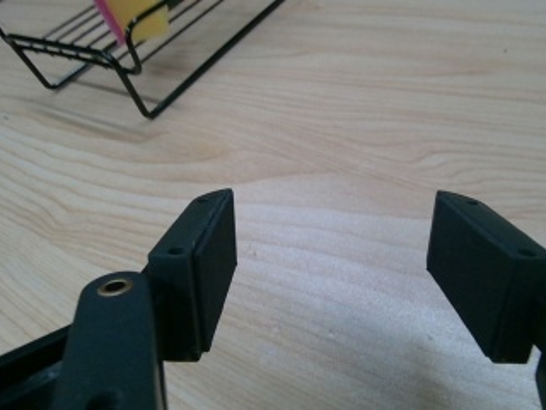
Q1. Camera-to-rack at <70, 46> range? (Unit: mm) Number only.
A1. 221

Q2. How far does the camera sit from the point at <466, 159>? (Unit: mm) Number only.
A2. 163

Q3. Which object lies further away from the lens, the point at <528, 342> or the point at <524, 164>?
A3. point at <524, 164>

Q4. The point at <504, 262> nearer to the lens than the point at <287, 72>?
A4. yes

Q5. Range to the point at <456, 188>? (Unit: mm) Number only.
A5. 155

Q6. What's the z-distance of the point at <0, 50> from the camera? (Unit: mm) Number only.
A6. 367

